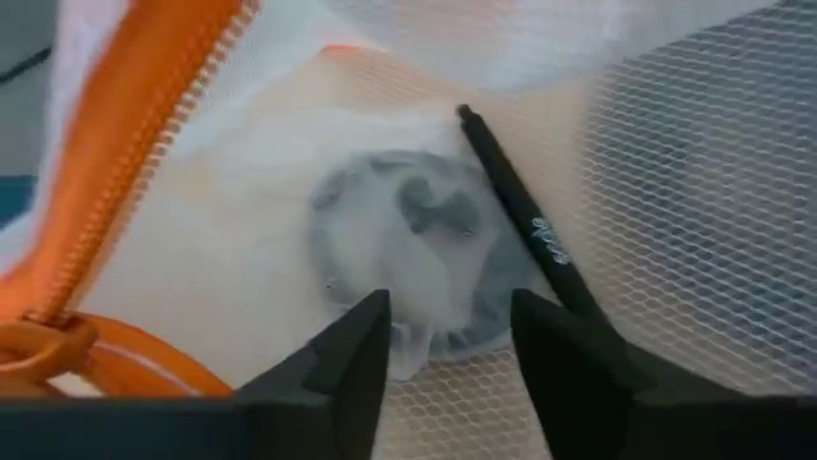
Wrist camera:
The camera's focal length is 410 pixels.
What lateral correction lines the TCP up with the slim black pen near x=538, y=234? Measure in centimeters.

Best guess: 3.2 cm right.

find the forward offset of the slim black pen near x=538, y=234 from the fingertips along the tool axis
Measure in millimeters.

Roughly 34 mm ahead of the tips.

